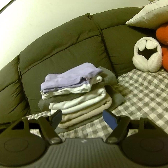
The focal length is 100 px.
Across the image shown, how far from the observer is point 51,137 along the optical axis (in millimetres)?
56

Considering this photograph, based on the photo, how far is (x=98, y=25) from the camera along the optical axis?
0.495 metres

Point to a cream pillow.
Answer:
[156, 14]

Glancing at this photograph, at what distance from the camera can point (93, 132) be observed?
0.257 meters

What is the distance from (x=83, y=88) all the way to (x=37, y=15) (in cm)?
76.4

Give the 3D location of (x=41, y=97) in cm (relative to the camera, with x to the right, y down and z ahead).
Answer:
(-23.0, 6.8, 48.2)

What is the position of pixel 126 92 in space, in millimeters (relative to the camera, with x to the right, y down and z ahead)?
(171, 31, 359)

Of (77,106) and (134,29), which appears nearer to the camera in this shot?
(77,106)

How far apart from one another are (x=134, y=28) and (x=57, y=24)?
552mm

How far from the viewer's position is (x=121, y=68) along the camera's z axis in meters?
0.501

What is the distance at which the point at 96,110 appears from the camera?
0.286 metres

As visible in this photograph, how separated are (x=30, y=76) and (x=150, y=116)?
62.0 centimetres

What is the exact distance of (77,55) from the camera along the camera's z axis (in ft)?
1.500

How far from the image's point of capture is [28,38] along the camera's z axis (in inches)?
25.14

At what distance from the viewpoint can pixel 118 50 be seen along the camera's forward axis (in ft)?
1.576

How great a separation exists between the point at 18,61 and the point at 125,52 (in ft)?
2.402

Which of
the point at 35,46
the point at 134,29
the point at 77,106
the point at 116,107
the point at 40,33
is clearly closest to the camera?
the point at 77,106

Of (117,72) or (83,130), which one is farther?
(117,72)
